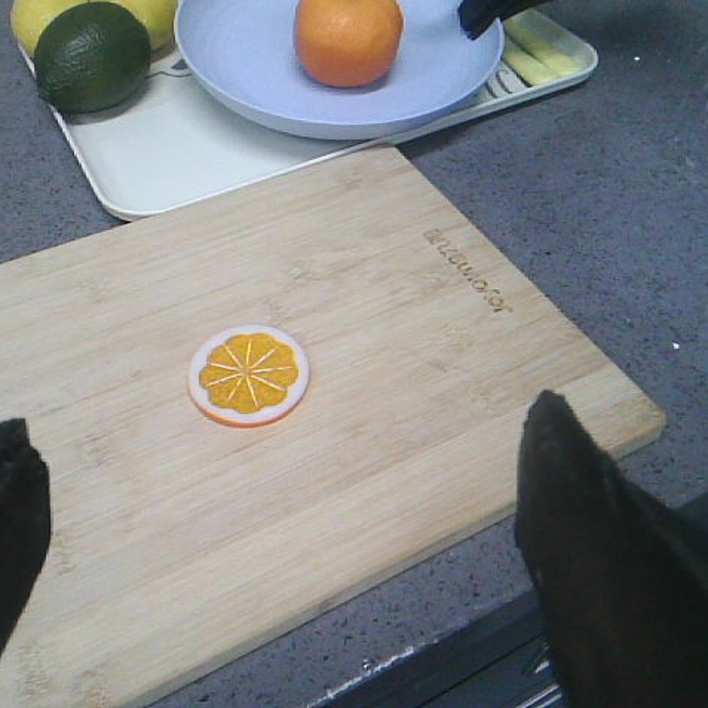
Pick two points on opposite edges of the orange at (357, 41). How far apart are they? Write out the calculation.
Actual size ≈ 7.1 cm
Edges: (296, 41), (398, 41)
Size in pixels = 398 − 296 = 102 px
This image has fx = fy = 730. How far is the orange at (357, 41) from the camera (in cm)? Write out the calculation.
Depth = focal length × actual size / size in pixels = 730 × 7.1 / 102 = 50.8 cm
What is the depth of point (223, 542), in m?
0.292
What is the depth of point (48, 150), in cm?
49.2
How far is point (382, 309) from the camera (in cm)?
37.3
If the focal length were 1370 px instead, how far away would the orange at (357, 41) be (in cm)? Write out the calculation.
Depth = focal length × actual size / size in pixels = 1370 × 7.1 / 102 = 95.4 cm
